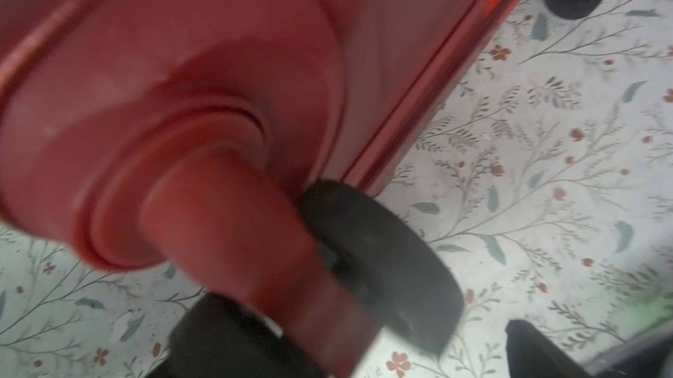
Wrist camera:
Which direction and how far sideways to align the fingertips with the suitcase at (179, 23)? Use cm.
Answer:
3 left
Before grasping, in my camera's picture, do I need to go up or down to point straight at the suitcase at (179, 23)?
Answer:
up
